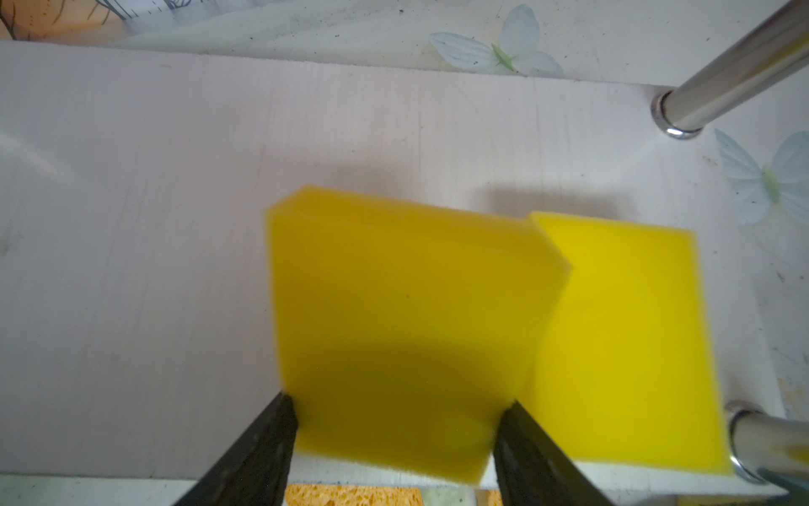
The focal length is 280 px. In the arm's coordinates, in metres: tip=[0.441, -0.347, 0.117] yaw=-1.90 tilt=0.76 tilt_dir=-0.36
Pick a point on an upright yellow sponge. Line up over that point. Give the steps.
Upright yellow sponge: pixel (395, 307)
Spot straight below the gripper: (392, 408)
Offset right in the image ≈ -0.001 m
Offset up in the image ≈ 0.027 m
Image right, in the arm's axes = (cos(yaw), sin(yaw)) = (cos(-1.90), sin(-1.90)) = (-0.323, -0.946)
Image up, in the arm's axes = (-sin(yaw), cos(yaw)) = (0.946, -0.323)
Move = offset right × image right + offset up × image up = -0.001 × (-0.323, -0.946) + 0.027 × (0.946, -0.323) = (0.026, -0.008) m
New position = tip + move = (0.441, -0.347) + (0.026, -0.008) = (0.467, -0.355) m
Length of the move = √(0.026² + (-0.008)²) = 0.027 m
Lined up to begin with (within 0.02 m)? 0.027 ≥ 0.02, so no
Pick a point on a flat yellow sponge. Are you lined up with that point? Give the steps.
Flat yellow sponge: pixel (626, 332)
Spot straight below the gripper: (392, 408)
Offset right in the image ≈ 0.090 m
Offset up in the image ≈ 0.022 m
Image right, in the arm's axes = (cos(yaw), sin(yaw)) = (cos(-1.90), sin(-1.90)) = (-0.323, -0.946)
Image up, in the arm's axes = (-sin(yaw), cos(yaw)) = (0.946, -0.323)
Move = offset right × image right + offset up × image up = 0.090 × (-0.323, -0.946) + 0.022 × (0.946, -0.323) = (-0.008, -0.092) m
New position = tip + move = (0.441, -0.347) + (-0.008, -0.092) = (0.433, -0.439) m
Length of the move = √((-0.008)² + (-0.092)²) = 0.092 m
Lined up (within 0.02 m)? 0.092 ≥ 0.02, so no
